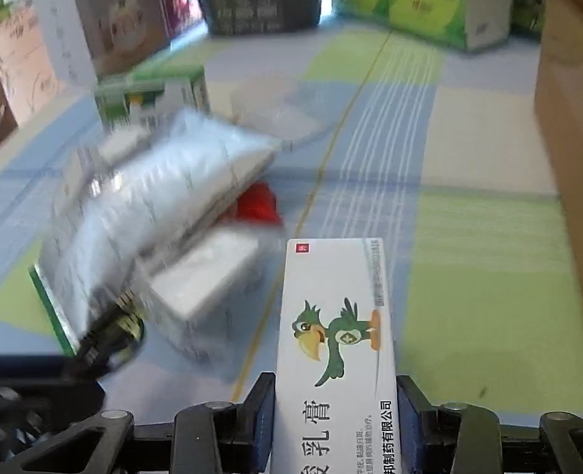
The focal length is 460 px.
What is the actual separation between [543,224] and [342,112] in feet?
0.705

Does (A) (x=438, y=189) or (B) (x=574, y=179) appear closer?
(B) (x=574, y=179)

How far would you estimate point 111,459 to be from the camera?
0.232 feet

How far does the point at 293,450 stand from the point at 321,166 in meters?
0.273

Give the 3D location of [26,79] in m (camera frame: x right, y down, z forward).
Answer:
(-0.739, -0.442, 1.114)

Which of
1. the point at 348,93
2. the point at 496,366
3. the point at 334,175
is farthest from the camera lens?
the point at 348,93

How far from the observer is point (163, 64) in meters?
0.605

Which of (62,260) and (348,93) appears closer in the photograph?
(62,260)

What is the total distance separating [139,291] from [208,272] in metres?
0.053

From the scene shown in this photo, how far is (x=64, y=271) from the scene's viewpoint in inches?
10.89

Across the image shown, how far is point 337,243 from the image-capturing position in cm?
16.7

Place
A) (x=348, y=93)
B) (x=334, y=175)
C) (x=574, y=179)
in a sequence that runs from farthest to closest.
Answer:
(x=348, y=93) > (x=334, y=175) > (x=574, y=179)

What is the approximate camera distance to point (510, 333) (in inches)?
9.01

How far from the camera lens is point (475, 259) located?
27.3 centimetres

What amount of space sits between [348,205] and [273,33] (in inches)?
15.67

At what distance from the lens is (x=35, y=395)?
0.152 m

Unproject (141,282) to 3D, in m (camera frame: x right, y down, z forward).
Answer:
(-0.087, 0.025, 0.264)

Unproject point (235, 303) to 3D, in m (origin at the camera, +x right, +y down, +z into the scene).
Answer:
(-0.033, 0.038, 0.273)

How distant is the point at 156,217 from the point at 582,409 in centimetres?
25.7

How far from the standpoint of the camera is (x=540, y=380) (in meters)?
0.204

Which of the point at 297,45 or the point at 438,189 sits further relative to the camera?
the point at 297,45

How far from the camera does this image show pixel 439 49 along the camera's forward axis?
52.6 centimetres

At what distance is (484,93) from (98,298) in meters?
0.392
